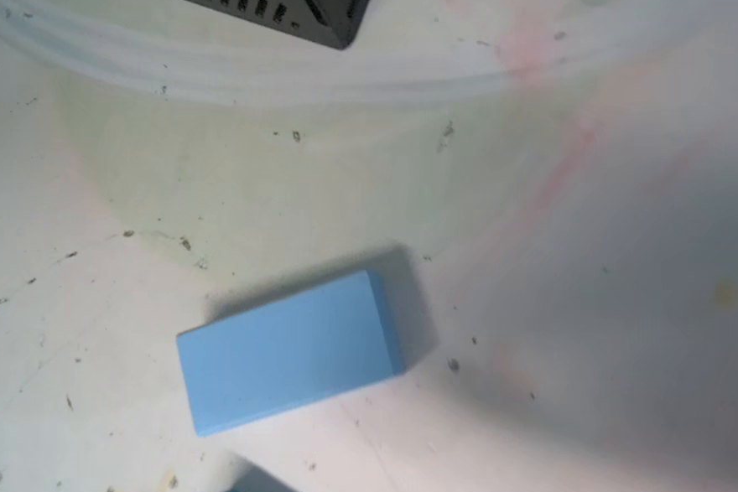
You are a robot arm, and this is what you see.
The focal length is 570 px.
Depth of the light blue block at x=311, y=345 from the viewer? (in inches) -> Roughly 6.2 in from the viewpoint.
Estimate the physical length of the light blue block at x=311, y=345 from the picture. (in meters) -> I make the light blue block at x=311, y=345 about 0.062 m.
